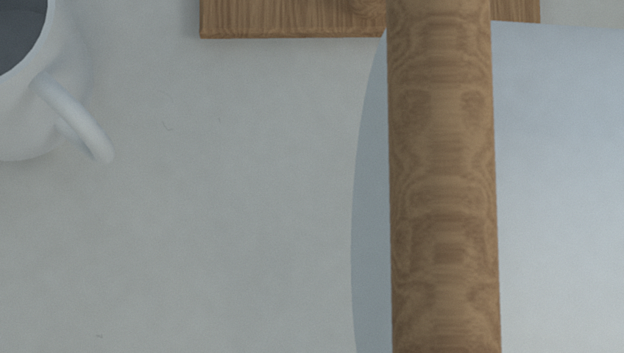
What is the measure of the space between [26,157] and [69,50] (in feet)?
0.26

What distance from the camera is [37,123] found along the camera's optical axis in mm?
720

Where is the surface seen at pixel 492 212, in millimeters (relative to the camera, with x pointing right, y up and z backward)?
(33, -6, -295)

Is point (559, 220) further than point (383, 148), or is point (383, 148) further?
point (383, 148)

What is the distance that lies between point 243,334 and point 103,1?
0.572 feet

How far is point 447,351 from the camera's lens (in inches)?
11.20

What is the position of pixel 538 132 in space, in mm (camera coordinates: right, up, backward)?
(46, 9, -332)

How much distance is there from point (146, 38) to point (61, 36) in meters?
0.10

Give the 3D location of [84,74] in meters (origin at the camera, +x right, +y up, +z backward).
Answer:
(-0.104, 0.046, -0.743)

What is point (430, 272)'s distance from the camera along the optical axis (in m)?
0.29

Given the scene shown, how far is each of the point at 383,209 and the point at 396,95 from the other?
77mm

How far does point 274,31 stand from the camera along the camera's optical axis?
0.77 meters

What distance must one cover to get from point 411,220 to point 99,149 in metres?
0.41

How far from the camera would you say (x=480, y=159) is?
11.59 inches

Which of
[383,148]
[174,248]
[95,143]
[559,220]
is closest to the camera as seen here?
[559,220]

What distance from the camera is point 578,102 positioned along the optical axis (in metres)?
0.34

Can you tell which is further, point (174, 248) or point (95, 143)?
point (174, 248)

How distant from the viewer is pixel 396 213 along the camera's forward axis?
0.30 m

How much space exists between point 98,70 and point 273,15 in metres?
0.09

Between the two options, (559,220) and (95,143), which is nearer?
(559,220)

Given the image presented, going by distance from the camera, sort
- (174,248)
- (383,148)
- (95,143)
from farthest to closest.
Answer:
(174,248) → (95,143) → (383,148)

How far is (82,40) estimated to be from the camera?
29.33 inches

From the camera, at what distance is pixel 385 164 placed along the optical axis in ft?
1.23
